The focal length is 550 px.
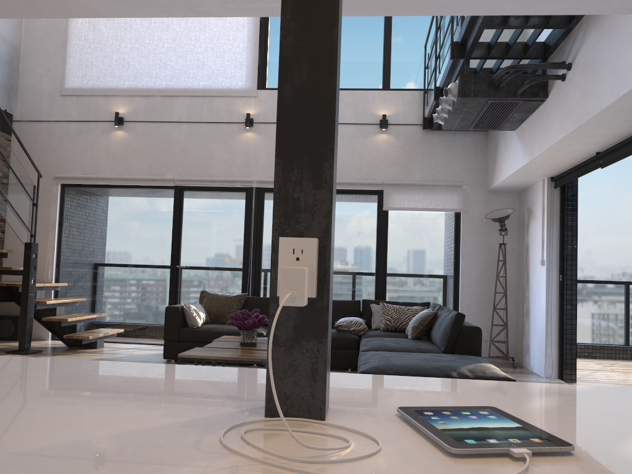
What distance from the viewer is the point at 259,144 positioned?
6960 millimetres

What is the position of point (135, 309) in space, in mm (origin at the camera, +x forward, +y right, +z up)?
(7042, -2323, -825)

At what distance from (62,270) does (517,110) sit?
581 centimetres

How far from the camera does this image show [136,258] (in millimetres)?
7078

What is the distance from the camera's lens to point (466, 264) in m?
6.65

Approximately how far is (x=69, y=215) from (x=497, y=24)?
571cm

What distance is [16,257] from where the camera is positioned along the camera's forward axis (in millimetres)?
7153

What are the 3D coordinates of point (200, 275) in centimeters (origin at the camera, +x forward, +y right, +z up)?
(701, -148, -39)

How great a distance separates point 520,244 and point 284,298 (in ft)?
20.6

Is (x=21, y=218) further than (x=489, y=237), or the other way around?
(x=489, y=237)

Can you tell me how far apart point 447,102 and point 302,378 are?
4.41m

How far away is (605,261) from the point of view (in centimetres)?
3929

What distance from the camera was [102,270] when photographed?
23.3 ft

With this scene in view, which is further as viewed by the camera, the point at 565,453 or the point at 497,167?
the point at 497,167

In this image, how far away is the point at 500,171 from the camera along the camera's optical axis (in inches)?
237

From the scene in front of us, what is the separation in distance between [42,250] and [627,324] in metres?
7.89

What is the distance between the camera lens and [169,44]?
23.4 feet

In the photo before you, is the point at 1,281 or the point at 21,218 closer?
the point at 21,218

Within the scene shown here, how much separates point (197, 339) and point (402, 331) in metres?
2.15

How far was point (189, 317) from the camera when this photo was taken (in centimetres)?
574

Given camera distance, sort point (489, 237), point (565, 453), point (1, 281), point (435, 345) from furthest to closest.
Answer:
point (1, 281) → point (489, 237) → point (435, 345) → point (565, 453)

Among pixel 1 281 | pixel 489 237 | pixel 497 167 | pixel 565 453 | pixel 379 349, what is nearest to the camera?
pixel 565 453

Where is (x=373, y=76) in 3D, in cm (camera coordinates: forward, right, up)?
(695, 73, 215)
